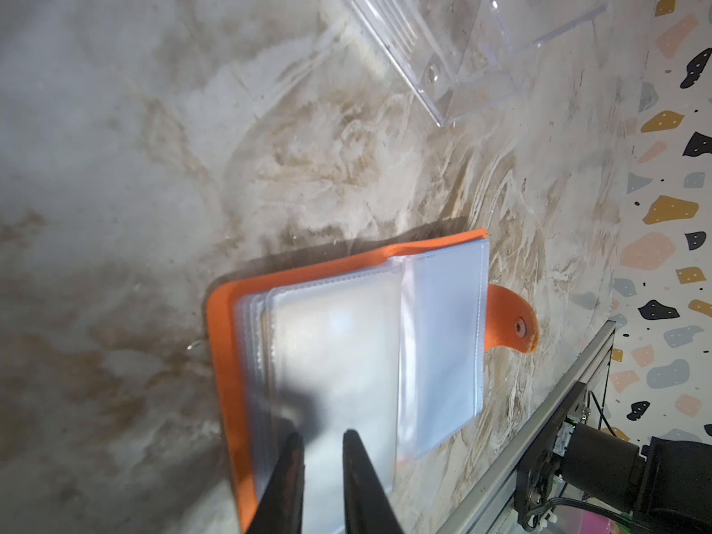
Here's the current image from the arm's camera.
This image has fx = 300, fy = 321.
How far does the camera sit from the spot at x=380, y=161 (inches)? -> about 4.9 in
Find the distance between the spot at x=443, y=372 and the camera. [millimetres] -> about 155 mm
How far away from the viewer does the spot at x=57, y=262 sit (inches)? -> about 2.3 in
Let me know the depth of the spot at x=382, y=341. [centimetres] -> about 11.5 cm
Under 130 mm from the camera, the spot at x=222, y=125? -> yes
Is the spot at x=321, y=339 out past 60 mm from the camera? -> yes
